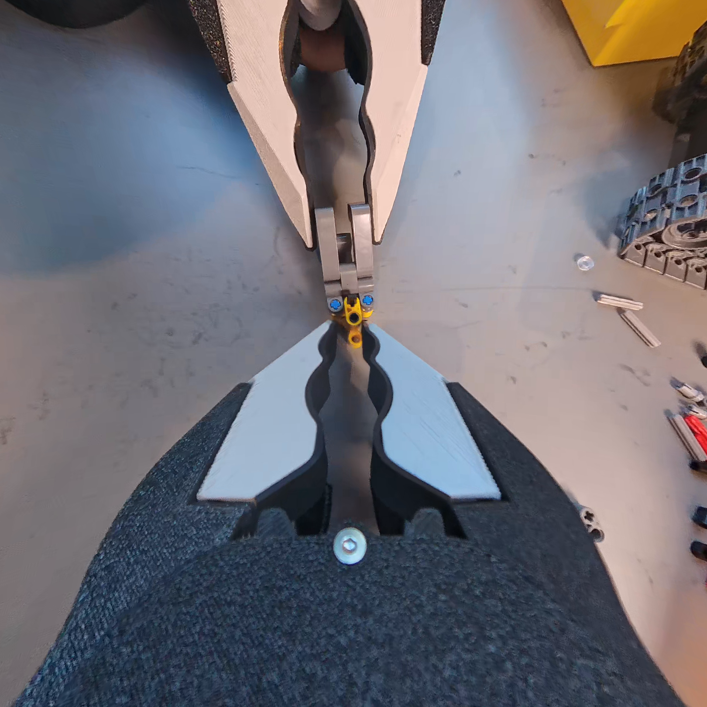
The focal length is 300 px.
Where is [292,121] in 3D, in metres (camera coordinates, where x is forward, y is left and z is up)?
(0.114, 0.023, 0.089)

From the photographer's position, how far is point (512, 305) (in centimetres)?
16.6

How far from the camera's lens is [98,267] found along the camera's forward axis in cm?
16.0

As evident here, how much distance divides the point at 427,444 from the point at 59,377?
17.9cm

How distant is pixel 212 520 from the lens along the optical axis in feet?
0.194

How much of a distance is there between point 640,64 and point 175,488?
36.4cm

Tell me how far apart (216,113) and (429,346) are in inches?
7.63

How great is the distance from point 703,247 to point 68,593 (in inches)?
13.84

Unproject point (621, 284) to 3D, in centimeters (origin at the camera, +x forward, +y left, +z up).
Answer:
(17.1, -15.5, 4.0)

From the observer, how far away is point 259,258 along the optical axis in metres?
0.166

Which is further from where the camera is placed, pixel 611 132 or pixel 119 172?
pixel 611 132

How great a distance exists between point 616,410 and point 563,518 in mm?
136

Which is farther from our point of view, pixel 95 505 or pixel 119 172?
pixel 119 172

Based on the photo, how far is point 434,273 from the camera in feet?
0.552

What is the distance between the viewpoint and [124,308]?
0.156 meters

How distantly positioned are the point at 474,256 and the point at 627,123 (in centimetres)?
15.0

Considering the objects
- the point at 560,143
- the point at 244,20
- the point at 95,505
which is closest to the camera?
the point at 244,20

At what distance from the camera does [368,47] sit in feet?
0.351

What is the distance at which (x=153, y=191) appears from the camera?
171mm

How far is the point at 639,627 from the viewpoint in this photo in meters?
0.134

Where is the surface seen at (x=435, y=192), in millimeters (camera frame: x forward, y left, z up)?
(180, -50, 98)

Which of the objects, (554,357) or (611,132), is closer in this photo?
(554,357)

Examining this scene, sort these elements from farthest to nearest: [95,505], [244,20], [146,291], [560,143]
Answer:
1. [560,143]
2. [146,291]
3. [95,505]
4. [244,20]
